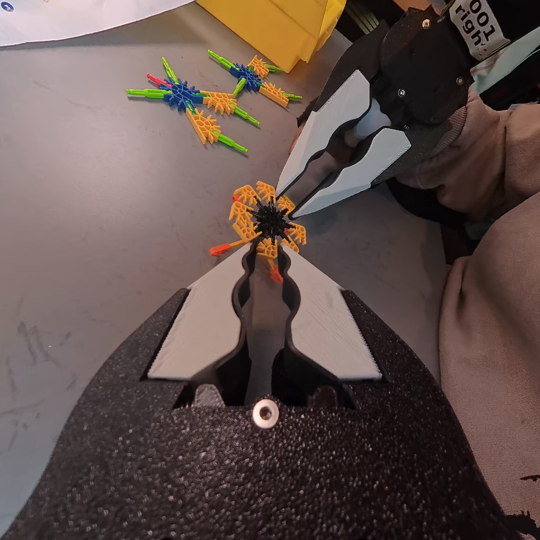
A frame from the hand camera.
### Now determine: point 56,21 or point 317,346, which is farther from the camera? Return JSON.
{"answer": "point 56,21"}

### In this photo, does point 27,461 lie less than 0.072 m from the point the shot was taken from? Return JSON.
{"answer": false}

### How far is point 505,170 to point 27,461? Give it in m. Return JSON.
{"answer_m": 0.480}

